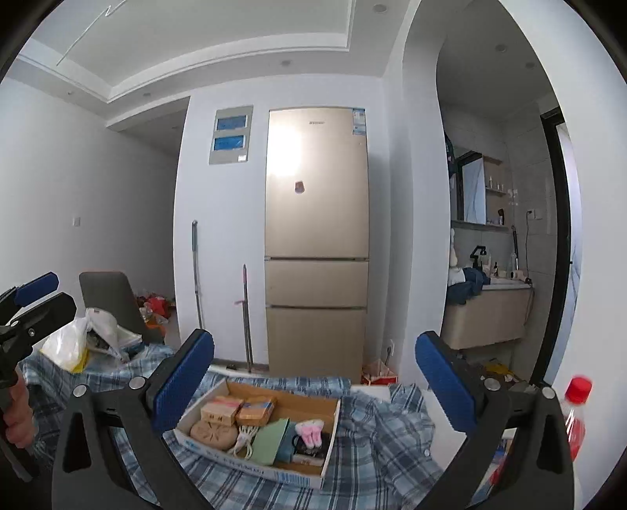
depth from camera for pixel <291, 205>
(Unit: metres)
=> About 1.173 metres.
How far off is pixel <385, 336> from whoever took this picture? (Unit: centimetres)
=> About 167.4 centimetres.
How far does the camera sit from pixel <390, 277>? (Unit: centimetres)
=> About 162.5 centimetres.
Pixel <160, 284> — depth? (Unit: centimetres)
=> About 309.9 centimetres.
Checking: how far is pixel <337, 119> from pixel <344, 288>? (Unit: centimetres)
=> About 89.4 centimetres.
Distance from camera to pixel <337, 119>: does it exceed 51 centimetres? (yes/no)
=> Yes.
